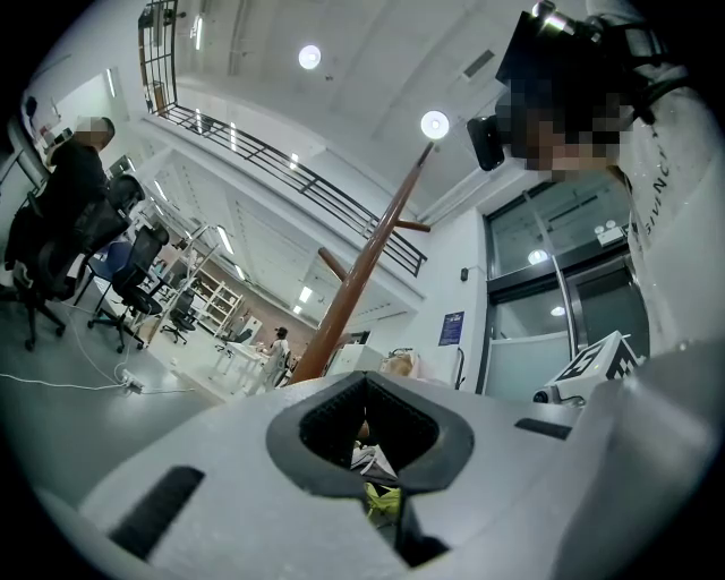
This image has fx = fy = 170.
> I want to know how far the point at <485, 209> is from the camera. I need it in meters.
From the viewpoint of this photo, the point at <485, 209> is 2.907 m away.
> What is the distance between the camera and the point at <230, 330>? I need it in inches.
Relative to the camera, the point at <230, 330> sits at a depth of 197.7 in.
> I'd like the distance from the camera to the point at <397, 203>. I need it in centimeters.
In this image, the depth of the point at <397, 203> is roughly 34.9 cm.
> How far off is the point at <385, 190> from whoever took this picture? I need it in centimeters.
From where the picture was taken, the point at <385, 190> is about 392.5 cm away.
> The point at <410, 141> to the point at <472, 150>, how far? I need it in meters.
As the crow flies, the point at <410, 141> to the point at <472, 150> is 1.333 m.
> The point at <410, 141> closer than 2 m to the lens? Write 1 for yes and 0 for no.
0
